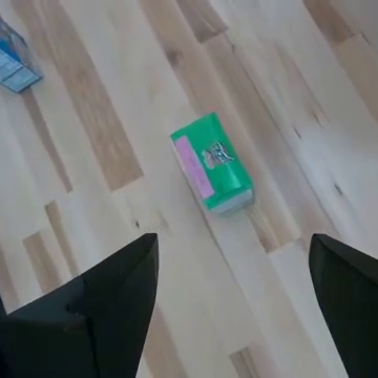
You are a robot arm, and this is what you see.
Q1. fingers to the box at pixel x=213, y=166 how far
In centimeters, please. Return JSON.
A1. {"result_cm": 16.7}

